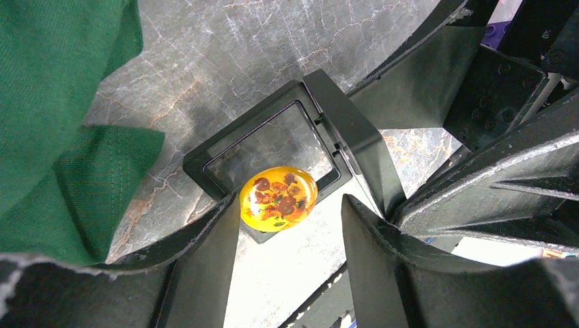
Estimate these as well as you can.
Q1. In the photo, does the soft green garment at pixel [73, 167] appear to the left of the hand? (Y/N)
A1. Y

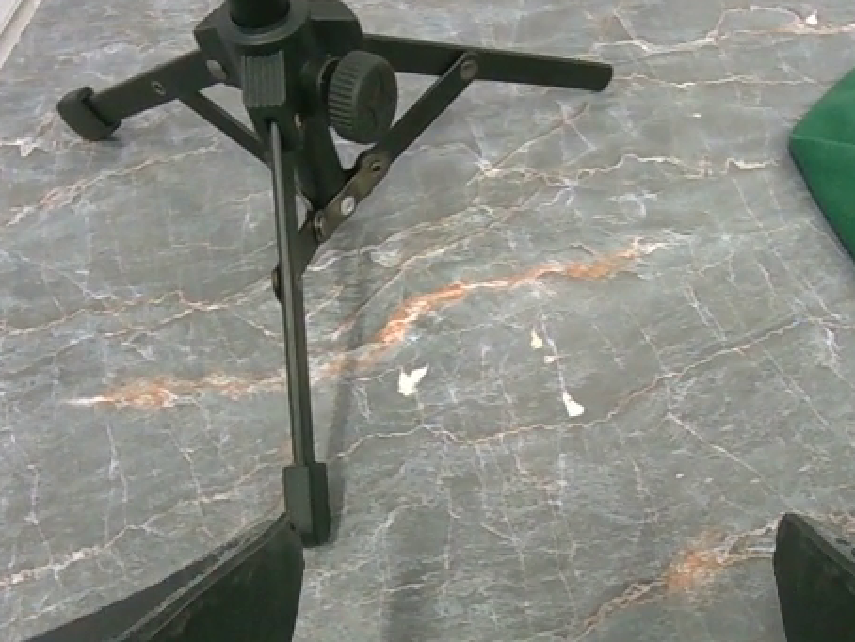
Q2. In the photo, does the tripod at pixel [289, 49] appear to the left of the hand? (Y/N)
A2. Y

